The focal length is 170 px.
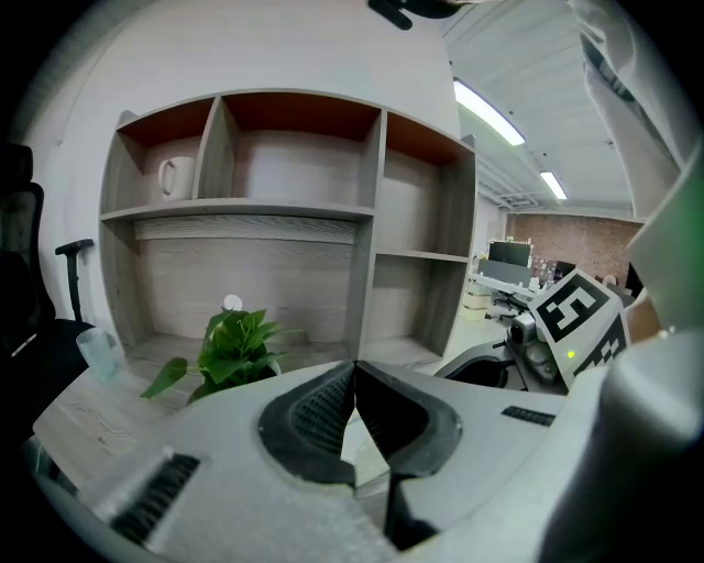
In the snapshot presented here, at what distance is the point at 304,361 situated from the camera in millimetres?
367

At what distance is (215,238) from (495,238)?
570.7cm

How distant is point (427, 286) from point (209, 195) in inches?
22.97

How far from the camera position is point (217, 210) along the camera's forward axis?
0.807ft

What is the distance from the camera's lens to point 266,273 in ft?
1.221

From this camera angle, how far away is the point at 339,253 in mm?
403

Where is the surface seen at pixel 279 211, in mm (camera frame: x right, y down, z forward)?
(-133, -128, 282)

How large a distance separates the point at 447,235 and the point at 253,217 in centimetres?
48.5

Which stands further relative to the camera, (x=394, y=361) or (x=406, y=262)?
(x=406, y=262)

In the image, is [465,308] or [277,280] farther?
[465,308]

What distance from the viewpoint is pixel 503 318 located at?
82.79 inches

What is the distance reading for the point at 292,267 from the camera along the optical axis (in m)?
0.384

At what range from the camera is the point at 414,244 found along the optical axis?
17.61 inches

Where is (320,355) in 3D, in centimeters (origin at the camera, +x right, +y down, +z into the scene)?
(-7.8, 19.1, 39.3)

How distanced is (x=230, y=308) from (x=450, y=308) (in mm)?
573

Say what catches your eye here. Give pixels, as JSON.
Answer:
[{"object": "mug", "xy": [174, 177]}, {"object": "shelf", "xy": [296, 209]}]

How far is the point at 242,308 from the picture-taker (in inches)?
14.87

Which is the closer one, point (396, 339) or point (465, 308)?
point (396, 339)
